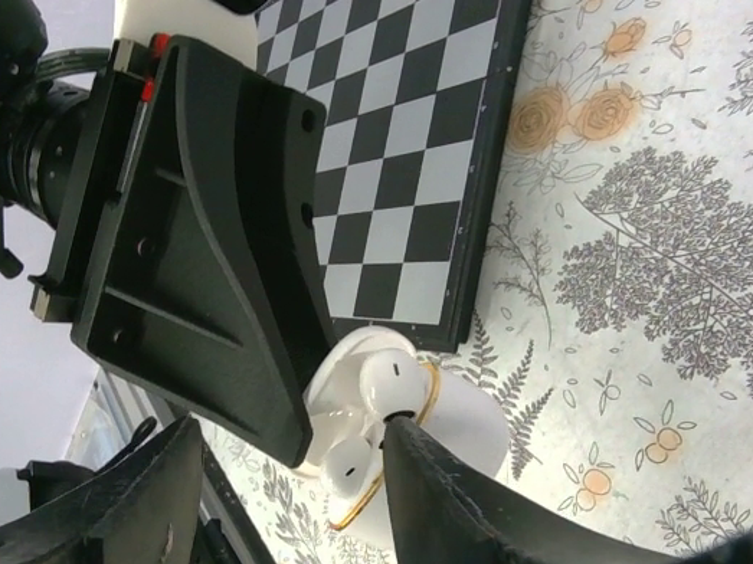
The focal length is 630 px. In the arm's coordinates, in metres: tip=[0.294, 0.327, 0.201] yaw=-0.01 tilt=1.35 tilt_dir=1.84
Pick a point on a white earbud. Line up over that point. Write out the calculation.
White earbud: at (393, 377)
Where the gripper would land: (653, 487)
Gap right in the image ~ 0.014 m (as if seen from straight overhead; perspective puts the point's pixel left of the landing spot)
Gap up in the image ~ 0.014 m
Image right, in the arm's axes = (cos(yaw), sin(yaw)) = (cos(-0.01), sin(-0.01)) = (1.000, -0.010)
Image up, in the arm's axes = (-sin(yaw), cos(yaw)) = (0.010, 1.000)
Move = gap right * image right + gap up * image up = 0.014 * (1.000, -0.010) + 0.014 * (0.010, 1.000) = (0.014, 0.014) m
New position = tip + move = (0.294, 0.327) + (0.014, 0.014) = (0.308, 0.341) m
Distance to move = sqrt(0.014**2 + 0.014**2) = 0.01980 m
Lined up already (within 0.02 m)? 0.01980 < 0.02, so yes
